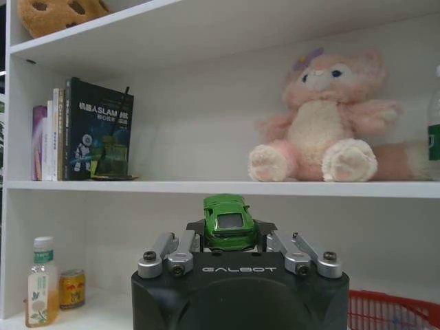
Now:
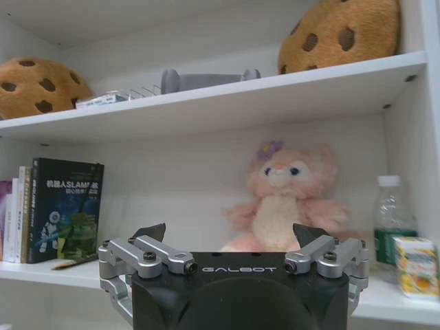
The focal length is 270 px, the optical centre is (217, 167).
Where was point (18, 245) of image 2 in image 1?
[54, 163]
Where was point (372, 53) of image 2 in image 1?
out of view
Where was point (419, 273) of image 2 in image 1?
out of view
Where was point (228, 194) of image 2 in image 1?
[261, 116]
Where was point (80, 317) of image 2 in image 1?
[113, 244]
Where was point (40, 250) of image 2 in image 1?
[75, 169]
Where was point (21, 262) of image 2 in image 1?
[58, 179]
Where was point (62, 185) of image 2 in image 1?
[93, 109]
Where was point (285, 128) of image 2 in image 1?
[325, 41]
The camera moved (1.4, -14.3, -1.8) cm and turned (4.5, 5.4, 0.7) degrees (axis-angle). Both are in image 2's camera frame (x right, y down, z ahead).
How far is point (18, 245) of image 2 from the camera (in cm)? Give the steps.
Match in image 1: (54, 163)
Lens distortion: small
Corrected for the turn = (54, 163) rotated by (-4.5, -5.4, -0.7) degrees = (17, 187)
Parallax in y = 187 - 245 = -58 px
Pixels from centre = 187 - 167 = 20 px
Depth = (focal length * move down - pixels from centre * move ahead) / parallax = (270 * (-14.3) - 20 * (-1.8)) / (-58) = (-3861 - (-36)) / (-58) = -3825 / (-58) = 65.9 cm
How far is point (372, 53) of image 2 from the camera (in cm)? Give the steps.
Match in image 1: out of view, so can't triangulate
Depth by eye ~ 45.1 cm
